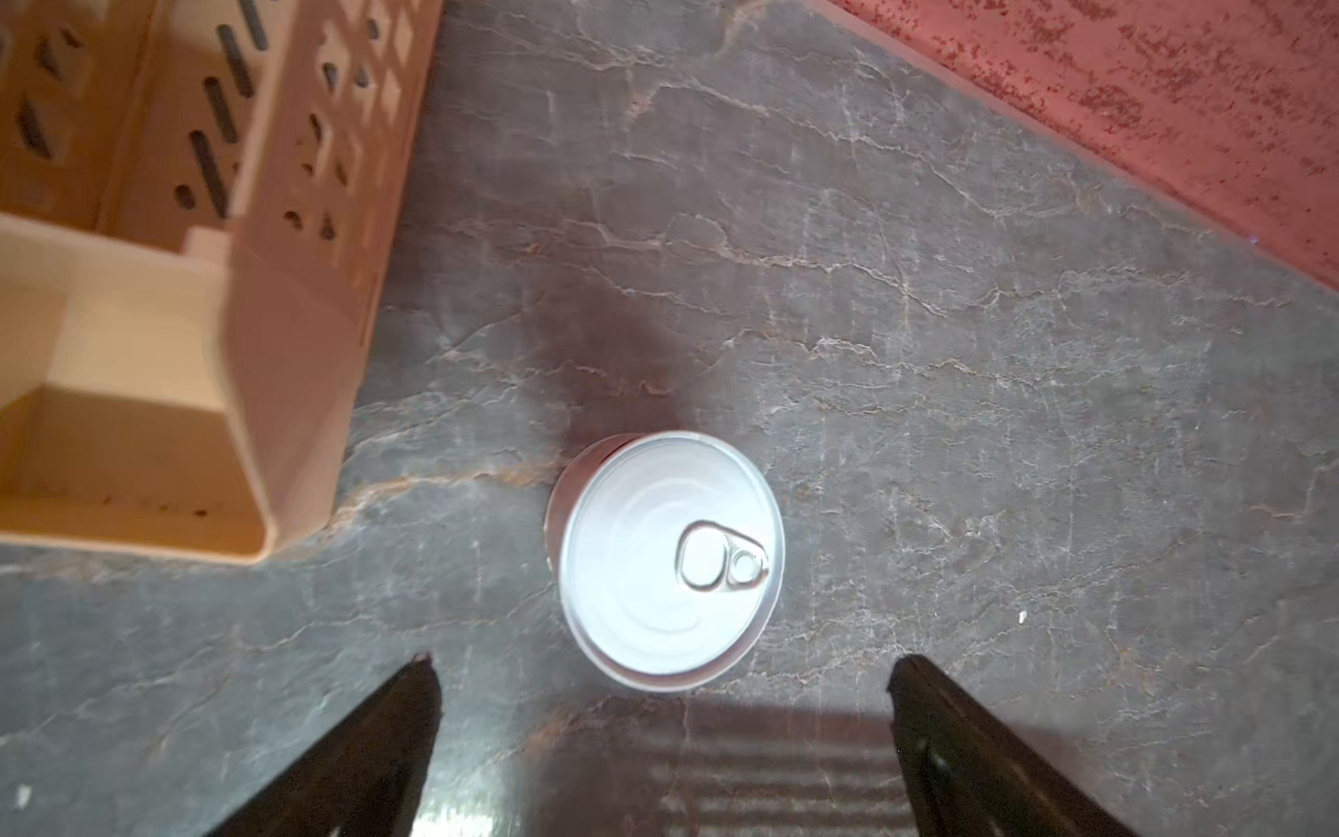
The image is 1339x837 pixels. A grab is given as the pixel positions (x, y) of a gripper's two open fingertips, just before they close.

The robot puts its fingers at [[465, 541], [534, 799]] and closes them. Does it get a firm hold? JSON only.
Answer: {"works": false, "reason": "misses"}

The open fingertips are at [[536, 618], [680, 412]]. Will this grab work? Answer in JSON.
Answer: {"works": true}

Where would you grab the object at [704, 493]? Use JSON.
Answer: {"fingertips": [[534, 603], [710, 427]]}

